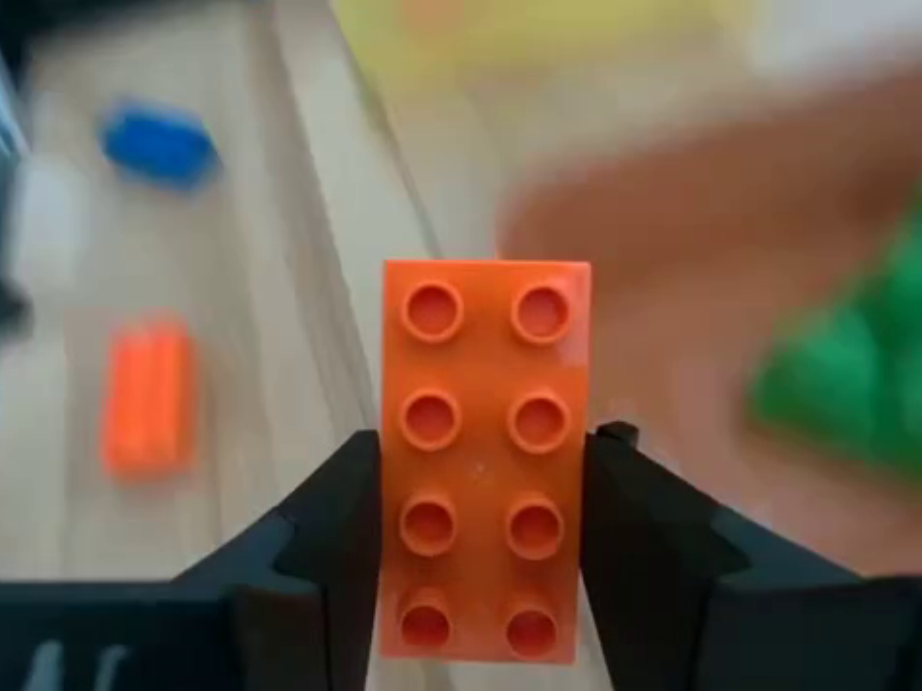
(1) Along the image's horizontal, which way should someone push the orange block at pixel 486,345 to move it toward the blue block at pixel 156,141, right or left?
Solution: Left.
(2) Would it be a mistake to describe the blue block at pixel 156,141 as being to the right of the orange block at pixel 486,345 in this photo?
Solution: Yes.
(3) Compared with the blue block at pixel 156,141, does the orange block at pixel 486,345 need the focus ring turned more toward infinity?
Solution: No.
